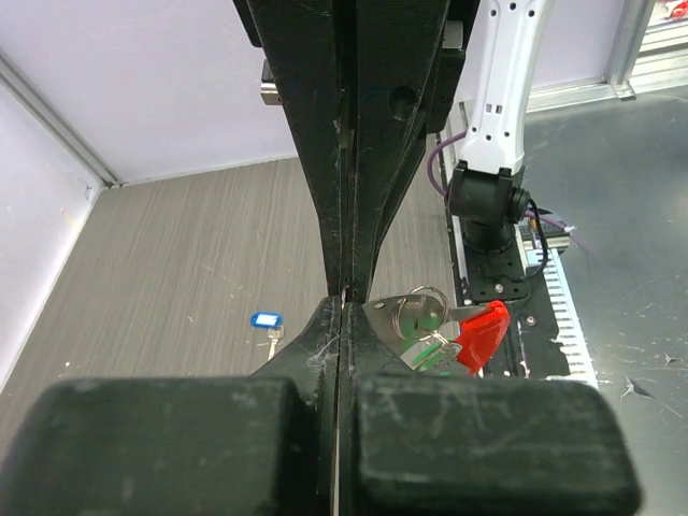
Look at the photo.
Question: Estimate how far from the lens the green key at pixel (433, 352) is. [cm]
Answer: About 17.6 cm from the camera.

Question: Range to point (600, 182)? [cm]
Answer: Point (600, 182) sits about 59.0 cm away.

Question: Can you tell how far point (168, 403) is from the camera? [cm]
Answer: Maybe 3.3 cm.

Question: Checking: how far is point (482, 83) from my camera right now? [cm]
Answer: About 42.8 cm.

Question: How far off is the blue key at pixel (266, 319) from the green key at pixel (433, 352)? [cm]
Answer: roughly 44.9 cm

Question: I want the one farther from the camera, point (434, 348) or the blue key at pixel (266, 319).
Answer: The blue key at pixel (266, 319), it's more distant.

